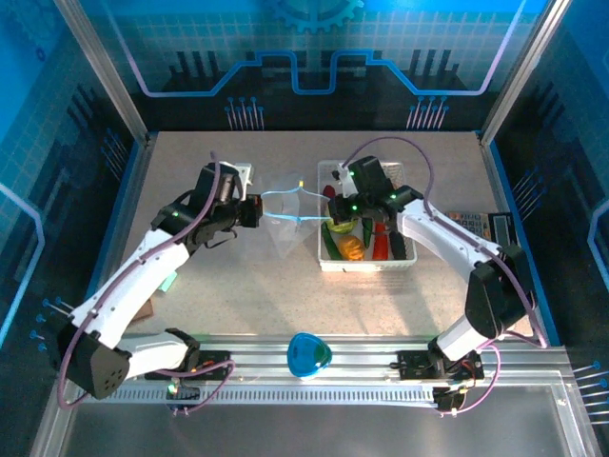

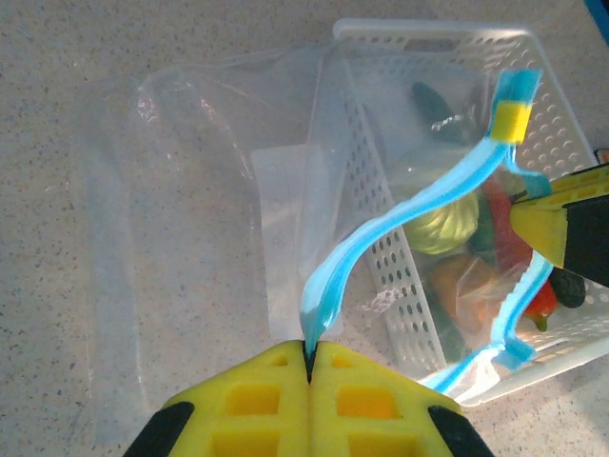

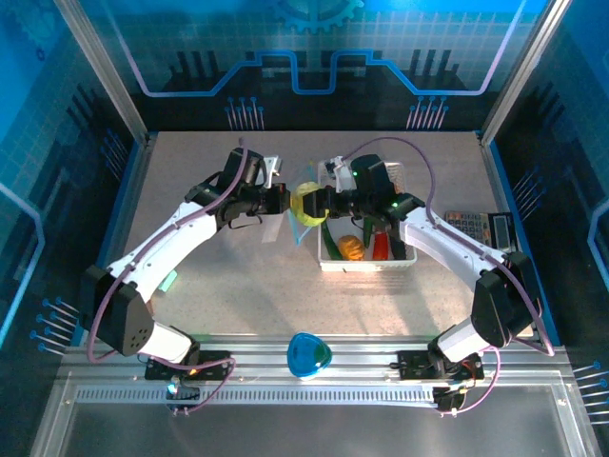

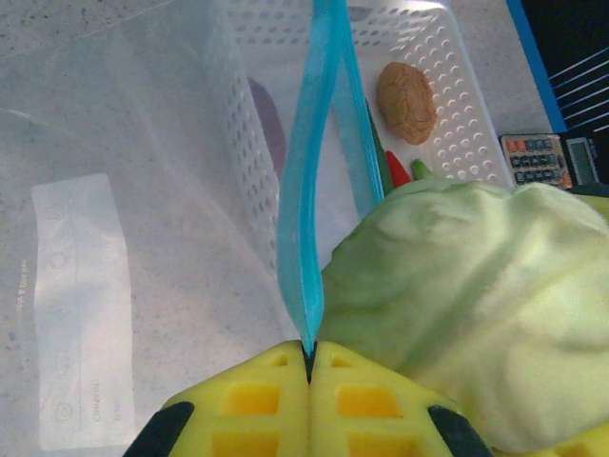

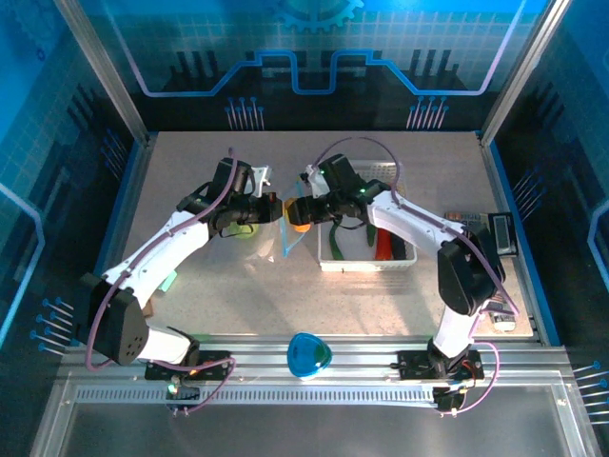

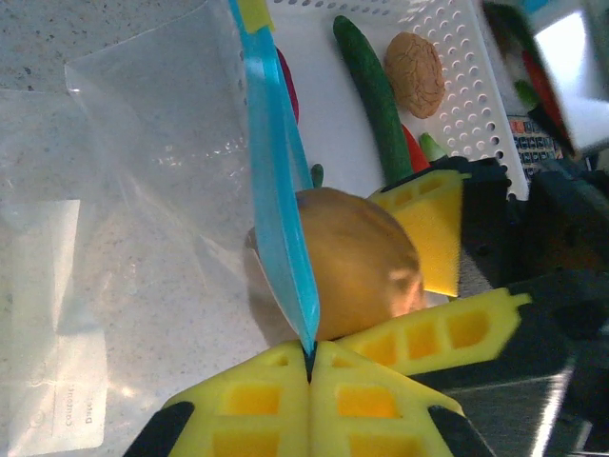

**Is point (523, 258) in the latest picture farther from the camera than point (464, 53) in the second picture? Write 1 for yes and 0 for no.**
0

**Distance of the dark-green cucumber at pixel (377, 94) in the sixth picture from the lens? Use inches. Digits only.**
14

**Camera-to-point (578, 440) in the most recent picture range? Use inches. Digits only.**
3

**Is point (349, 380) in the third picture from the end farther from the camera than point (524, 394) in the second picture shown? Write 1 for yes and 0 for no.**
0

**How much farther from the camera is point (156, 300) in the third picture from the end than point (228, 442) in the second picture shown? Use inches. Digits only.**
8

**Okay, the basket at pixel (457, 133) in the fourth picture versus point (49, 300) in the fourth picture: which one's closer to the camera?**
point (49, 300) in the fourth picture

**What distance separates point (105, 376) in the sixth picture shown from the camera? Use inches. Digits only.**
9

